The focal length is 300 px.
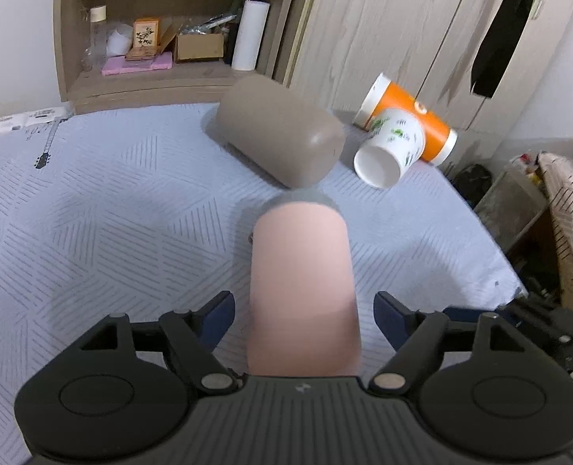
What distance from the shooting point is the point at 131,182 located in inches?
9.10

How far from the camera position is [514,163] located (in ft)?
2.563

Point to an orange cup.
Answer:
[411,113]

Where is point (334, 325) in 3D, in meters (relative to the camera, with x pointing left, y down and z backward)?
(-0.023, 0.045, -0.135)

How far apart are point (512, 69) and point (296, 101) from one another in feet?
3.475

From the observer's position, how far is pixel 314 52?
529 mm

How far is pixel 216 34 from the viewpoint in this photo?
58.3cm

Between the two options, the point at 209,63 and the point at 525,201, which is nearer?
the point at 209,63

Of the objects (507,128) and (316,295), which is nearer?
(316,295)

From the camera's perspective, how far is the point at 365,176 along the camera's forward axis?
0.304 meters

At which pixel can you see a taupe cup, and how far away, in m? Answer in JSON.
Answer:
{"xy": [278, 129], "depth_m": 0.228}

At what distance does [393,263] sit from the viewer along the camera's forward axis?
0.241 meters

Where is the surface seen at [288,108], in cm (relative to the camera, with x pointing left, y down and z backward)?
(-0.1, -10.3, -23.0)

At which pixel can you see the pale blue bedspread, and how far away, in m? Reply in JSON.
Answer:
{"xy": [100, 220], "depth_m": 0.199}

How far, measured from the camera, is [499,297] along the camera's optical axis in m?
0.245

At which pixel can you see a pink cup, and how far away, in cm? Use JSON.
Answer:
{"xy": [302, 283], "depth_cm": 14.3}

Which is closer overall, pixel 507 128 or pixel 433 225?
pixel 433 225

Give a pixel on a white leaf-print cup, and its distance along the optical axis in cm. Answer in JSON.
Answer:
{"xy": [391, 145], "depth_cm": 26.9}

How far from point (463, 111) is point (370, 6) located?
1.863ft

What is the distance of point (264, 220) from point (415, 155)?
212 millimetres

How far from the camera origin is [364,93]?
65.4cm

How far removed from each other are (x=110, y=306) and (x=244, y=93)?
20.2cm
